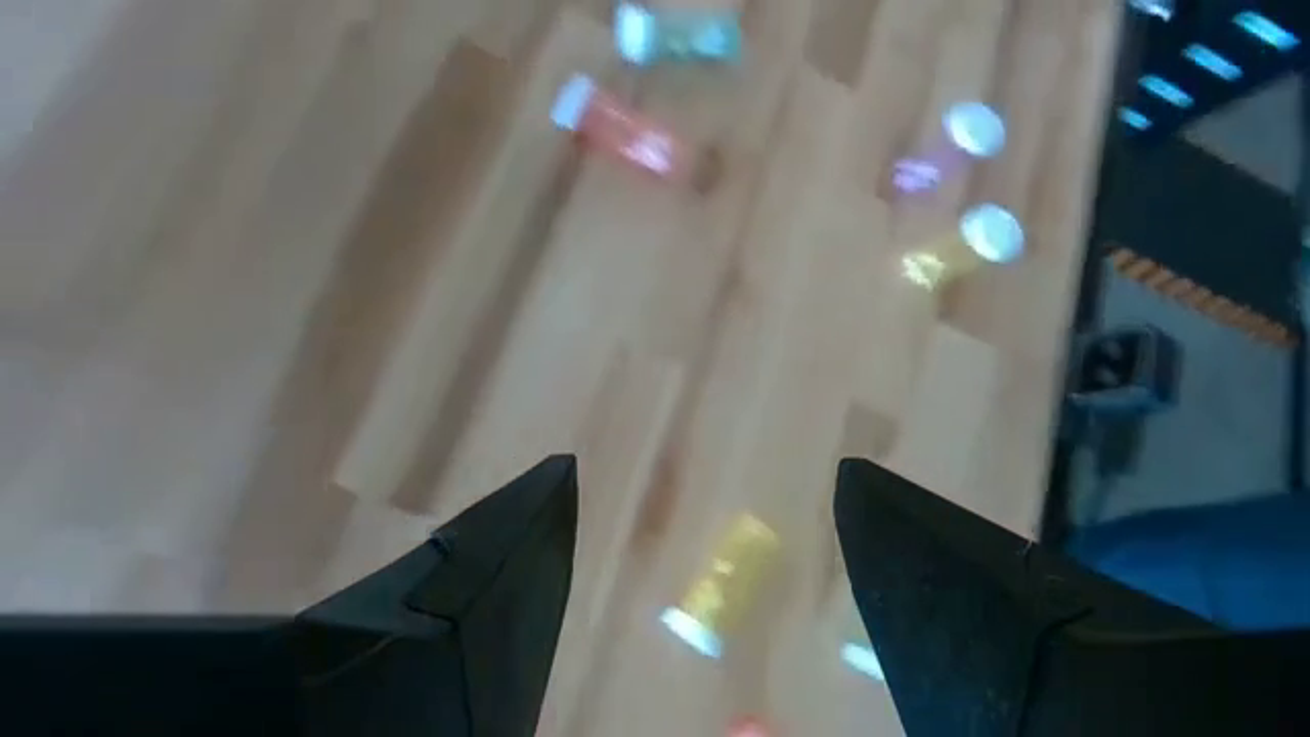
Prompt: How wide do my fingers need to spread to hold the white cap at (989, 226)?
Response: 3.4 centimeters

